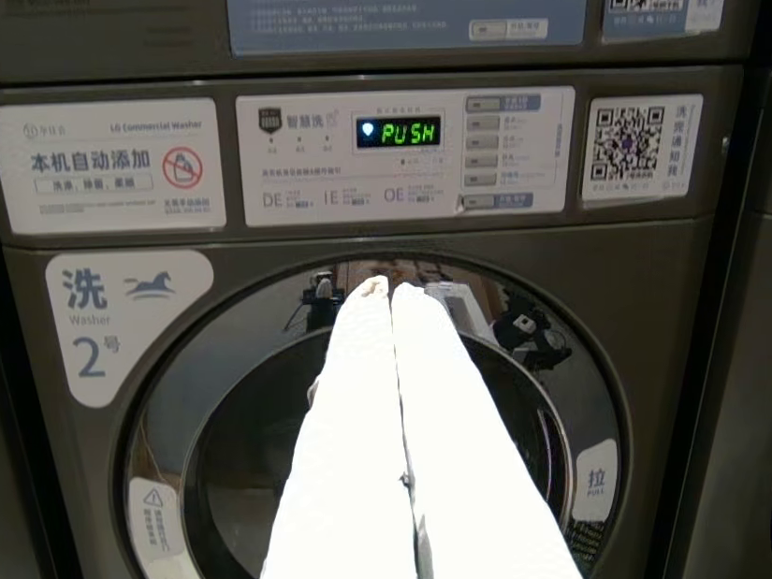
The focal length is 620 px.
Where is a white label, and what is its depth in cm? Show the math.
Pixel: (106, 165)
Edges: (103, 102), (108, 231)
Span in the image = sqrt((108 - 103)**2 + (231 - 102)**2) = 129 px
Real span ~ 10.3 cm
Depth = focal length * real span / span in the image = 620 * 10.3 / 129 = 49.5 cm
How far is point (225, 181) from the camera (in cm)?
51.3
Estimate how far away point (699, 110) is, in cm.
53.2
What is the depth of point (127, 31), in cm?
46.7
